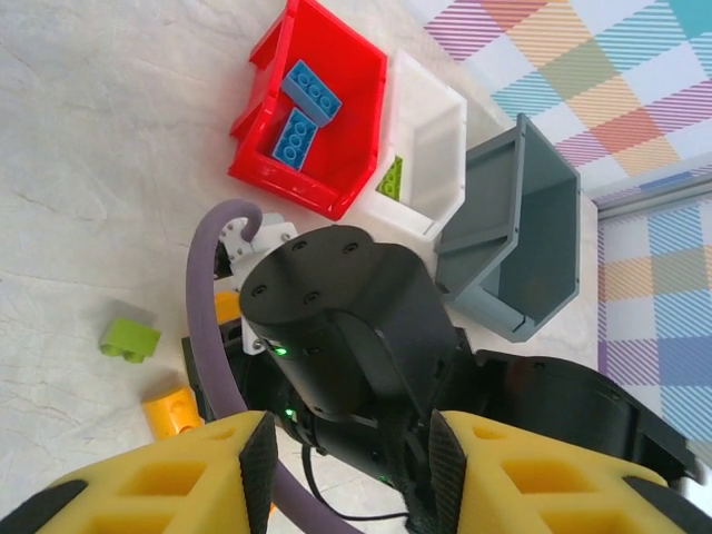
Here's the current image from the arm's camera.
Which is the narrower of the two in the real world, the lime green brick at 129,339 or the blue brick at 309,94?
lime green brick

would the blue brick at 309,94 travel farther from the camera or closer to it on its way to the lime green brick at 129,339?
closer

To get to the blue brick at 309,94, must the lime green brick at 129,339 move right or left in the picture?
right

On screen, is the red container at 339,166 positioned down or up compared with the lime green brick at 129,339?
up

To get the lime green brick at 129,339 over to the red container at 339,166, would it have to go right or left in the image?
right

